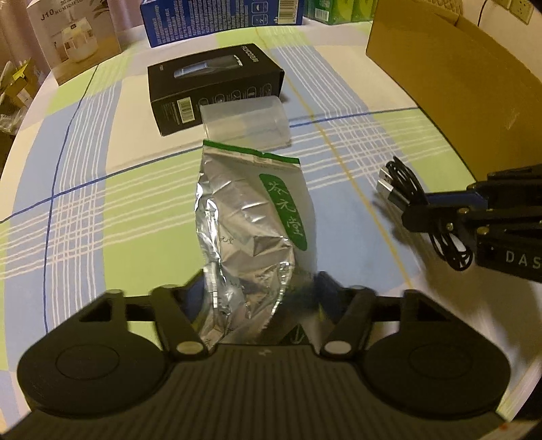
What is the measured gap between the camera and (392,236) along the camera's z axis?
7.26 inches

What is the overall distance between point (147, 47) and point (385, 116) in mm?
392

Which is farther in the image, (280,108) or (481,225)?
(280,108)

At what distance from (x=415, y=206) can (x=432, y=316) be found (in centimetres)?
9.7

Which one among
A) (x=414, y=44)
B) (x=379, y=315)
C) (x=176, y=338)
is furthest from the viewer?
(x=414, y=44)

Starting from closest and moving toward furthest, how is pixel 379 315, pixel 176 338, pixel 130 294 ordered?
pixel 176 338, pixel 379 315, pixel 130 294

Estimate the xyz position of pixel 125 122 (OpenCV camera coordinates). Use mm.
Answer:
(-156, -103, 241)

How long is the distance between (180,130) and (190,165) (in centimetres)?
4.8

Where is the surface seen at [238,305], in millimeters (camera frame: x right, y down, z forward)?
(-13, 45, 120)

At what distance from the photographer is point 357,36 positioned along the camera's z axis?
372 millimetres

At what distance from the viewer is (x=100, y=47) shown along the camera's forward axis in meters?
0.295

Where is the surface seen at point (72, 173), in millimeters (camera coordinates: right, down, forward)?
(-202, -43, 209)

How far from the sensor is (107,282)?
16.1 centimetres

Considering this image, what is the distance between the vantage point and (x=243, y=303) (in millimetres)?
119

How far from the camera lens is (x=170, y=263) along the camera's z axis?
6.73 inches

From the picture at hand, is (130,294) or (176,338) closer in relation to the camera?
(176,338)

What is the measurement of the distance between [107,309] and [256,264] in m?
0.074

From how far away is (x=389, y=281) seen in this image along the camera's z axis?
0.167 m

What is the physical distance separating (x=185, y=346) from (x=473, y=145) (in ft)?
1.038

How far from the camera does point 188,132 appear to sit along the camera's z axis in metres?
0.232

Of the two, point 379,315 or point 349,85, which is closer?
point 379,315

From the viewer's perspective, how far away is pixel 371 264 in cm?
17.3

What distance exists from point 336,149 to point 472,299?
7.49 inches
